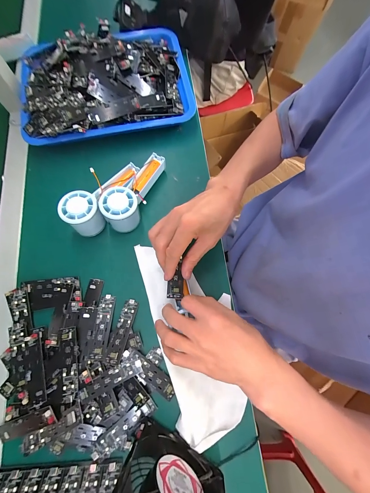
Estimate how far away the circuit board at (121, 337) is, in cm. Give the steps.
Edges: (133, 299), (107, 367)
True span ≈ 10.9 cm
Span in pixels = √((133 - 107)² + (367 - 299)²) = 73 px
Focal length ≈ 210 px
Depth = focal length · true span / span in pixels = 210 · 10.9 / 73 = 31.4 cm
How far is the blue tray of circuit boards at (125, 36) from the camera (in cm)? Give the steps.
Edges: (20, 98), (187, 73)
True span ≈ 33.1 cm
Span in pixels = √((187 - 20)² + (98 - 73)²) = 169 px
Depth = focal length · true span / span in pixels = 210 · 33.1 / 169 = 41.1 cm
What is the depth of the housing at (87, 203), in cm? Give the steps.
Edges: (130, 163), (87, 237)
True span ≈ 14.6 cm
Span in pixels = √((130 - 87)² + (237 - 163)²) = 86 px
Depth = focal length · true span / span in pixels = 210 · 14.6 / 86 = 35.7 cm
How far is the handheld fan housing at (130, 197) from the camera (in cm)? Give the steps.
Edges: (153, 153), (117, 232)
True span ≈ 14.9 cm
Span in pixels = √((153 - 117)² + (232 - 153)²) = 87 px
Depth = focal length · true span / span in pixels = 210 · 14.9 / 87 = 36.0 cm
